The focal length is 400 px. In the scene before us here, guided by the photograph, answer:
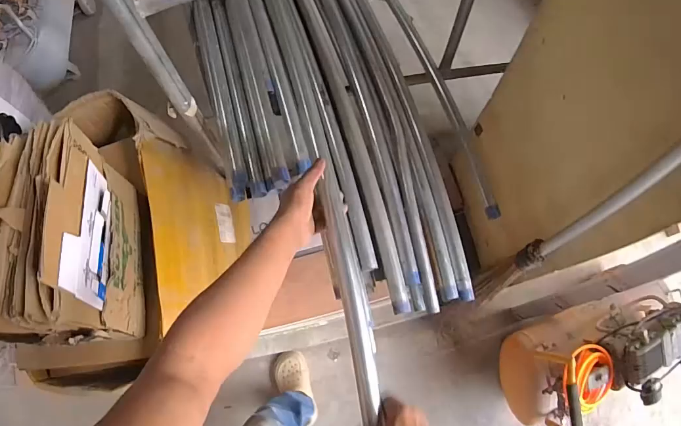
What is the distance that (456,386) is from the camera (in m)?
1.34

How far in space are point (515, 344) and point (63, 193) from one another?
1.22m

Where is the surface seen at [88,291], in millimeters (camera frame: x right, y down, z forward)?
(-389, 126, 534)

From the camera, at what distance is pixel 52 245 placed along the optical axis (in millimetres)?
450

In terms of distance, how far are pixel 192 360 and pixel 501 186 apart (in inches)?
35.16

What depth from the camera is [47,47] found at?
1218 millimetres

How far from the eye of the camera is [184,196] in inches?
35.07

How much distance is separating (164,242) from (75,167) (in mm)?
283

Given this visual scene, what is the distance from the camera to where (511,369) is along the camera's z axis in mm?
1086

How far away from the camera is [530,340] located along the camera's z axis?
1.06m

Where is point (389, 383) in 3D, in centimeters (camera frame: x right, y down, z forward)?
(21.2, 64.5, 144.7)

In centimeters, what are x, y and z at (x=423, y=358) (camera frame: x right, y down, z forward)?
(32.0, 52.0, 138.8)

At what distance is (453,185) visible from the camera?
1.30m

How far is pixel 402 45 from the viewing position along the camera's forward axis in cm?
146.7

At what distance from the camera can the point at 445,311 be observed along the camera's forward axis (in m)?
1.36
